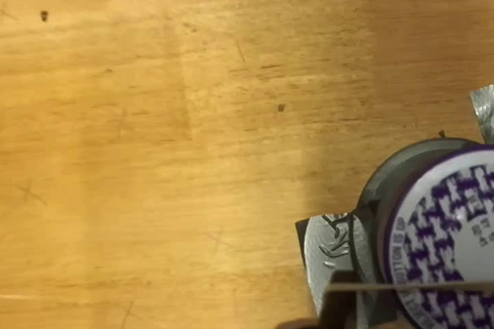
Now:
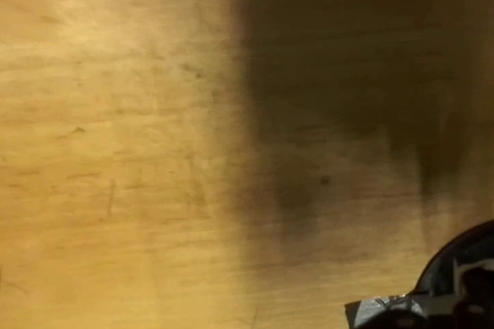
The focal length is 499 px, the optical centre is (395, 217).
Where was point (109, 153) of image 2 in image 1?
[125, 87]
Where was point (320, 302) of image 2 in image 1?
[276, 218]
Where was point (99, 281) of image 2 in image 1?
[100, 195]
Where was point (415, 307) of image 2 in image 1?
[356, 222]
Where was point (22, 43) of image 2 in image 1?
[83, 11]
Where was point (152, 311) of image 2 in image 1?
[138, 224]
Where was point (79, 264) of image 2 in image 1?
[89, 178]
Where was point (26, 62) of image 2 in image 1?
[83, 23]
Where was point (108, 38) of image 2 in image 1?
[138, 6]
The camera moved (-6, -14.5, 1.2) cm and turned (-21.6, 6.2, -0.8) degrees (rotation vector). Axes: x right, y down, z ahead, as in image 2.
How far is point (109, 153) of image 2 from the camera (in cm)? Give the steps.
Match in image 1: (125, 87)
Lens distortion: small
Without the rotation = (125, 87) rotated by (21.6, -6.2, 0.8) degrees = (-15, -176)
Shift in y = -176 - 153 = -329 px
Pixels from centre = -176 - 217 = -393 px
Depth = (focal length * move down - pixels from centre * move ahead) / shift = (499 * (-14.5) - (-393) * 1.2) / (-329) = (-7235.5 - (-471.6)) / (-329) = -6763.9 / (-329) = 20.6 cm
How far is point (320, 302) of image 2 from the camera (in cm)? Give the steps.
Match in image 1: (276, 218)
Lens distortion: small
Without the rotation = (276, 218) rotated by (21.6, -6.2, 0.8) degrees = (206, 15)
Shift in y = 15 - 302 = -287 px
Pixels from centre = 15 - 217 = -202 px
Depth = (focal length * move down - pixels from centre * move ahead) / shift = (499 * (-14.5) - (-202) * 1.2) / (-287) = (-7235.5 - (-242.4)) / (-287) = -6993.1 / (-287) = 24.4 cm
